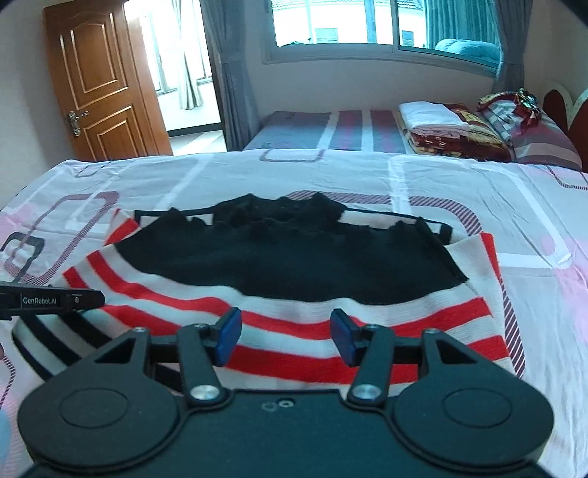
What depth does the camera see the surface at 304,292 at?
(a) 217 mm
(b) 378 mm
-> a
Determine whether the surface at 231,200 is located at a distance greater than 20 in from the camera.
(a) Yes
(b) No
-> b
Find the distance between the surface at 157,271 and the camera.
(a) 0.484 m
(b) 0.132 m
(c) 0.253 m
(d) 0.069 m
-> c
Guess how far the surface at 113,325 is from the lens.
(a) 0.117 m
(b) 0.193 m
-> b
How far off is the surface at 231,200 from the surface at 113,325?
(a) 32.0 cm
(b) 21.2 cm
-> b
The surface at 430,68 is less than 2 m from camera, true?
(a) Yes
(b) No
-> a
